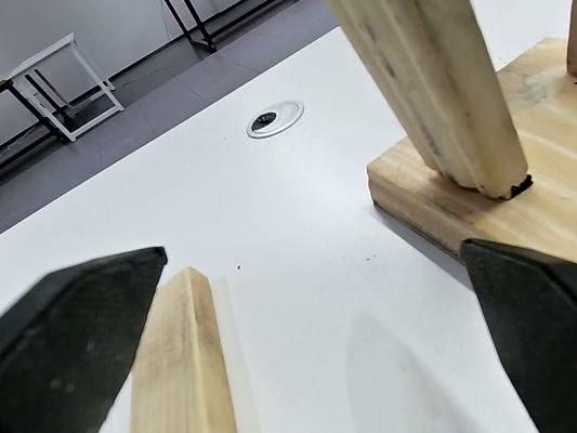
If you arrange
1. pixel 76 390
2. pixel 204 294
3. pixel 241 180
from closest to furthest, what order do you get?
1. pixel 76 390
2. pixel 204 294
3. pixel 241 180

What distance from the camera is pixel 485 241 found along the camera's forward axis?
0.289 ft

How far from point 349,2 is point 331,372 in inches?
5.57

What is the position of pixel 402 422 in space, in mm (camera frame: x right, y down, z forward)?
(43, 78, 119)

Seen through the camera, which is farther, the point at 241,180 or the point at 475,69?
the point at 241,180

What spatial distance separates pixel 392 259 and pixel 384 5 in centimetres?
11.5

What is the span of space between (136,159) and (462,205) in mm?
364

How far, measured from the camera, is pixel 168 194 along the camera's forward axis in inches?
12.38

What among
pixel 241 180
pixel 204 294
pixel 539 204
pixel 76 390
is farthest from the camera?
pixel 241 180

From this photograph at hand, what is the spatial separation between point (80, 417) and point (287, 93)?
0.354 m

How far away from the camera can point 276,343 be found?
163mm

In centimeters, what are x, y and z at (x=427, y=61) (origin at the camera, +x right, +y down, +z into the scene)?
(4.2, -4.7, 10.3)

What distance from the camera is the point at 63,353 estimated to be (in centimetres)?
5.6

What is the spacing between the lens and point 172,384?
0.144m

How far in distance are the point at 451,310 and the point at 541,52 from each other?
0.178 metres

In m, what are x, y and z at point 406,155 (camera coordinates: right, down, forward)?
(0.067, -0.034, 0.188)

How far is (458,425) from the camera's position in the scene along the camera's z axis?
0.364ft

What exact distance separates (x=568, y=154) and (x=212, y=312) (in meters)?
0.195

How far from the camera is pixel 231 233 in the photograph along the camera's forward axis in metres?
0.240

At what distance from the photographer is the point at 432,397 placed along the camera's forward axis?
12.0 cm

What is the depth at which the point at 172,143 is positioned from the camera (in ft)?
1.276

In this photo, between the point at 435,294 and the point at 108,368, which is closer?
the point at 108,368

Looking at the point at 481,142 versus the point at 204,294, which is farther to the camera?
the point at 204,294
